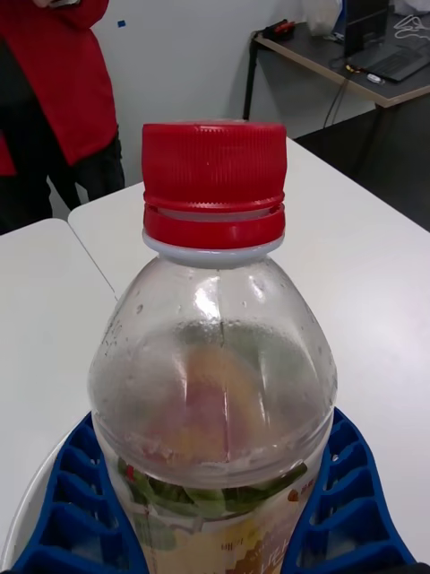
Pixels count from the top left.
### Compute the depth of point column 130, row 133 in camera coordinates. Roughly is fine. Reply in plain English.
Maybe 1.6 m.

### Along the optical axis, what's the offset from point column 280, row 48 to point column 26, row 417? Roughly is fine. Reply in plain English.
I'd say -1.1 m.

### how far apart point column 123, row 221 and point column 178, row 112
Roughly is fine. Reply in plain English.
1.2 m

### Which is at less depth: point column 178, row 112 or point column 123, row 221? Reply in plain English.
The nearer one is point column 123, row 221.

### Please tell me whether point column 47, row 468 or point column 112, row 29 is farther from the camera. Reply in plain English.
Point column 112, row 29, I'd say.

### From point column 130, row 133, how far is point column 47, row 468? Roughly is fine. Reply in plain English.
Best guess: 1.6 m.

